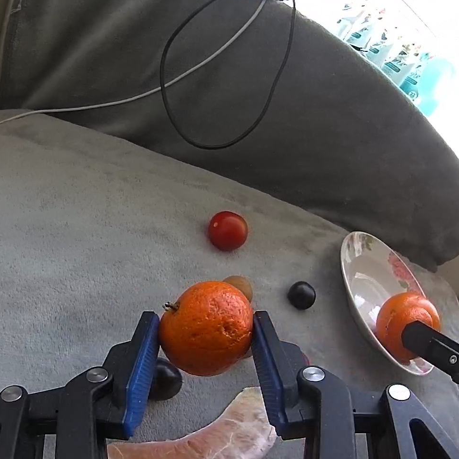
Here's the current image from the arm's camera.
> If the dark fruit at (302,295) were shoved sideways into the red cherry tomato at (228,229), which side of the dark fruit at (302,295) would take the hit, left or right, as the camera sees it?
left
> With left and right reversed by mistake, which of the dark fruit at (302,295) or the red cherry tomato at (228,229) would be picked as 'the one on the left'?
the dark fruit
